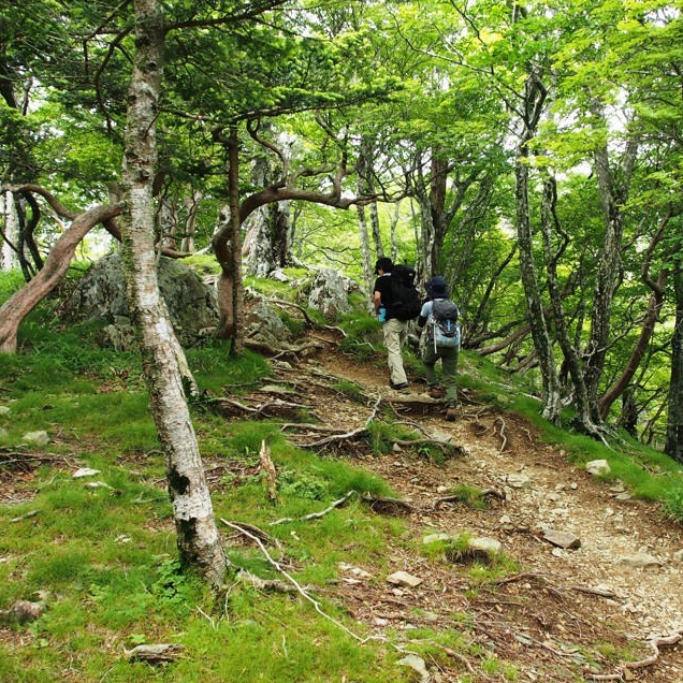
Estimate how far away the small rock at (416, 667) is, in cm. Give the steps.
Endpoints: (400, 658), (429, 677)
Physical size ≈ 27.1 cm
Apparent size = √((429 − 400)² + (677 − 658)²) = 35 px
Focal length ≈ 500 px
Depth = focal length × physical size / apparent size = 500 × 27.1 / 35 = 387.1 cm
